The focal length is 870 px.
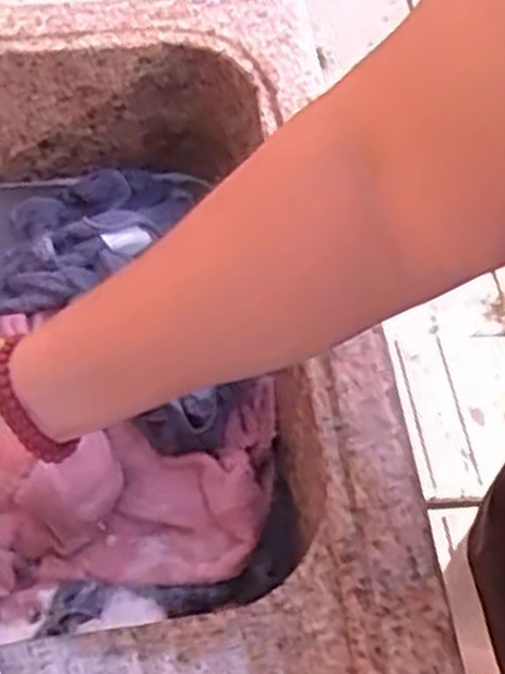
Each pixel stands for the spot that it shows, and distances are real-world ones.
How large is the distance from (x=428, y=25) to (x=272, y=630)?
30.4 cm

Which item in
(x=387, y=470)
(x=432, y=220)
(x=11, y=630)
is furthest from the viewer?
(x=11, y=630)

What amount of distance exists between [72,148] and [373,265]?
428 millimetres

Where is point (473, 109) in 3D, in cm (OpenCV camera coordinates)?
(7.8, -8.1, 32.5)

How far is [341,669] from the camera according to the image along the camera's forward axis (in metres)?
0.44

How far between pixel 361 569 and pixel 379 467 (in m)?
0.06

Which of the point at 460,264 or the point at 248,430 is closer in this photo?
the point at 460,264

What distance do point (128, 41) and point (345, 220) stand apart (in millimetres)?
362

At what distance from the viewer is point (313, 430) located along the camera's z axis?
0.52 m

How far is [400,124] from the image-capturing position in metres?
0.34

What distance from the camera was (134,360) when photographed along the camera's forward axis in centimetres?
41.4

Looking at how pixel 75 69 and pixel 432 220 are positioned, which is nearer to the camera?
pixel 432 220

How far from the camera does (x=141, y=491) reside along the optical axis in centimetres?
59.2

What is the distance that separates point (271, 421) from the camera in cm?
62.3

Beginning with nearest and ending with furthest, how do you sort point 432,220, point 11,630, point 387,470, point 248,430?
1. point 432,220
2. point 387,470
3. point 11,630
4. point 248,430

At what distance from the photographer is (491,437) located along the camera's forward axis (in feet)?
4.51

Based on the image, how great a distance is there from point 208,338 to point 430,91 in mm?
145

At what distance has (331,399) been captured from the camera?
0.51 meters

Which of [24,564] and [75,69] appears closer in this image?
[24,564]

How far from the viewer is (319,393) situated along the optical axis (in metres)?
0.52

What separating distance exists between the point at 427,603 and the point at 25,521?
0.27 metres

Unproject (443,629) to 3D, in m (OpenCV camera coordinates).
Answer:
(0.096, 0.148, 0.443)

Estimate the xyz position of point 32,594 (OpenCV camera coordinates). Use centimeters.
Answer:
(-14.9, 17.5, 57.1)
